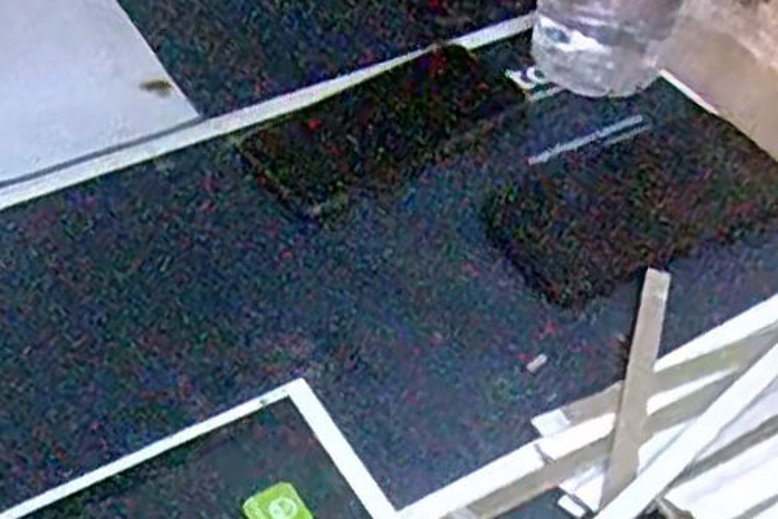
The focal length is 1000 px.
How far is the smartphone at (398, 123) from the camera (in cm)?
60.6
